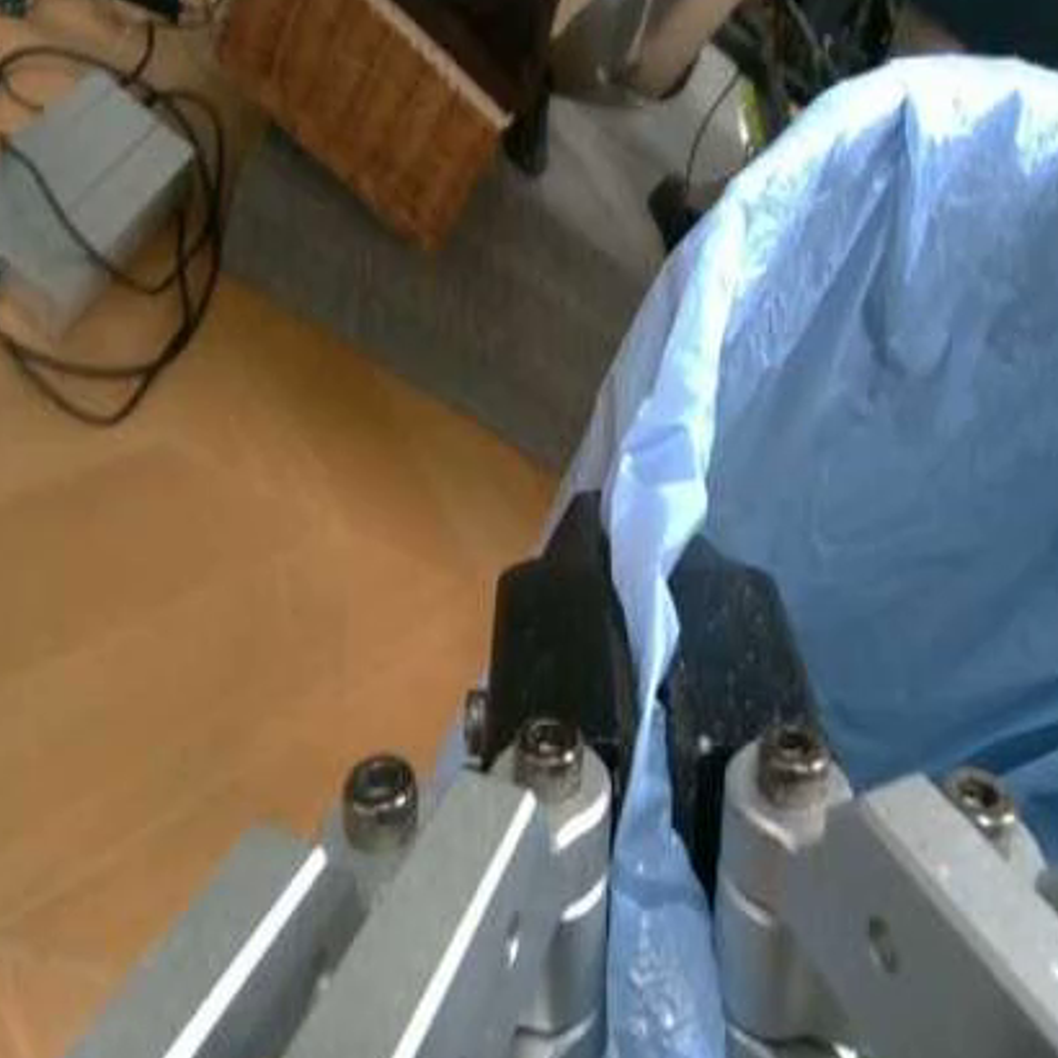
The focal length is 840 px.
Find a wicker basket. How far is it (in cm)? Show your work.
Pixel: (321, 50)
Edge pixels: (294, 136), (406, 18)
Apparent span = sqrt((406 - 294)^2 + (136 - 18)^2) = 163 px
True span: about 17.9 cm
Depth = focal length * true span / apparent span = 840 * 17.9 / 163 = 92.2 cm
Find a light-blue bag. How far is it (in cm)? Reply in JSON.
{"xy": [1005, 370], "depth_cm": 17.3}
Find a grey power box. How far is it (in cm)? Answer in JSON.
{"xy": [114, 166], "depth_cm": 90.6}
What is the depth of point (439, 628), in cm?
94.5
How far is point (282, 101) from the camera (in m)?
0.926
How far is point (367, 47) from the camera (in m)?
0.875
